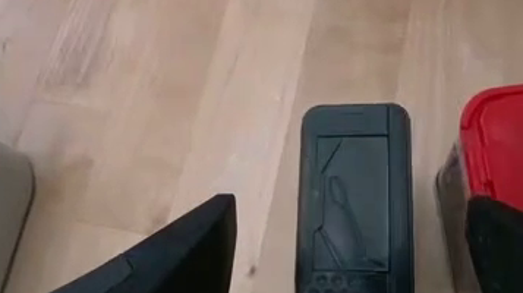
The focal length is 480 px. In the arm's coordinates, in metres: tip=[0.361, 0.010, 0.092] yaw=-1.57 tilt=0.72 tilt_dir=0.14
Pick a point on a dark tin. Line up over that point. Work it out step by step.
Dark tin: at (356, 208)
Going straight down, the gripper lands at: (353, 235)
Offset right in the picture ≈ 0.001 m
Offset up in the picture ≈ 0.007 m
Picture right, in the arm's axes = (cos(yaw), sin(yaw)) = (cos(-1.57), sin(-1.57)) = (0.001, -1.000)
Picture up, in the arm's axes = (-sin(yaw), cos(yaw)) = (1.000, 0.001)
Move = offset right * picture right + offset up * picture up = 0.001 * (0.001, -1.000) + 0.007 * (1.000, 0.001) = (0.007, -0.001) m
Target = tip + move = (0.361, 0.010) + (0.007, -0.001) = (0.368, 0.009) m
Distance to move = sqrt(0.007^2 + (-0.001)^2) = 0.007 m
Lined up before the move (within 0.02 m)? 0.007 < 0.02, so yes
